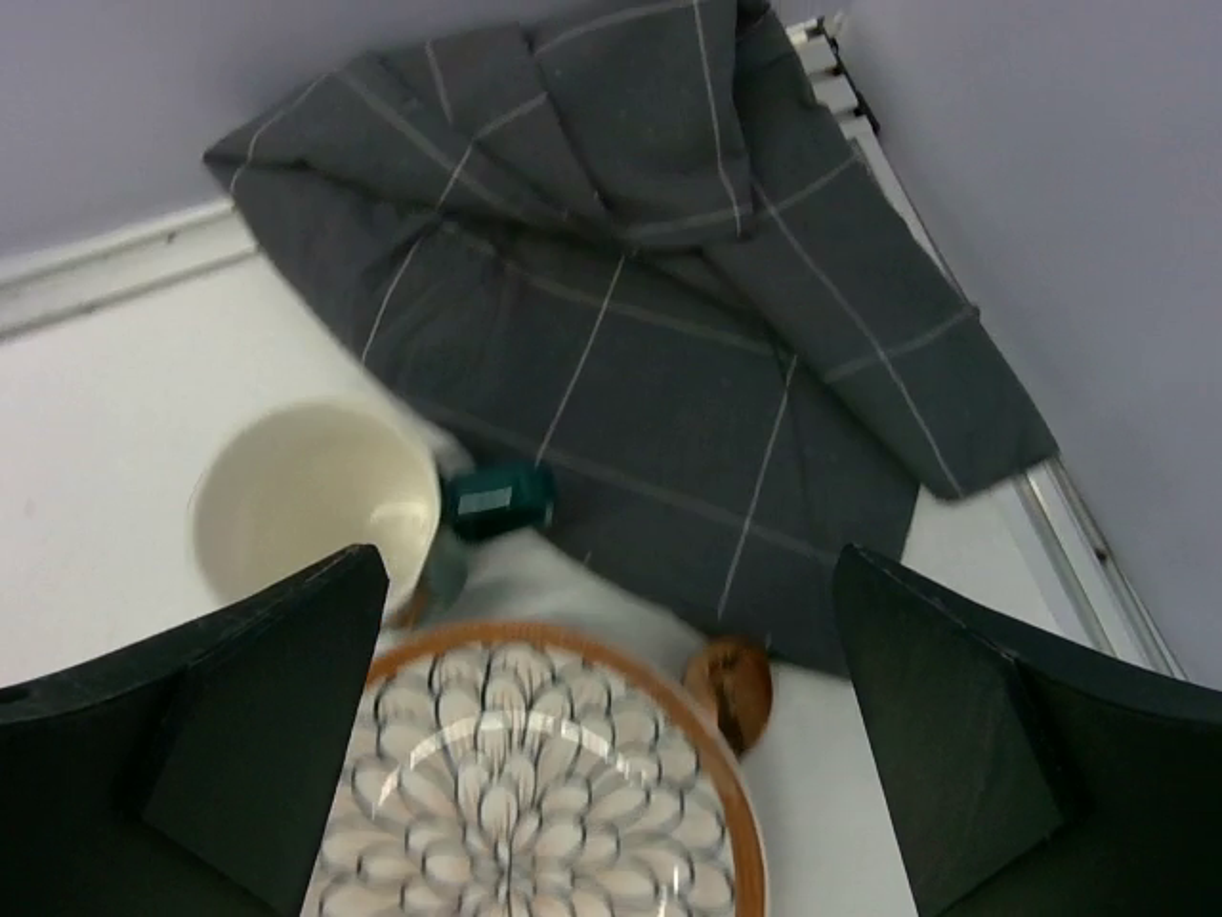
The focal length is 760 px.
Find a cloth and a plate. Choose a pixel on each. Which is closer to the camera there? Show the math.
Cloth: at (596, 234), depth ≈ 35.9 cm
Plate: at (531, 774), depth ≈ 32.5 cm
Compare the depths: 32.5 < 35.9
Answer: plate
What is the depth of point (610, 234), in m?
0.357
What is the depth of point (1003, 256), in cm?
37.6
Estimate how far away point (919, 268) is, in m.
0.362
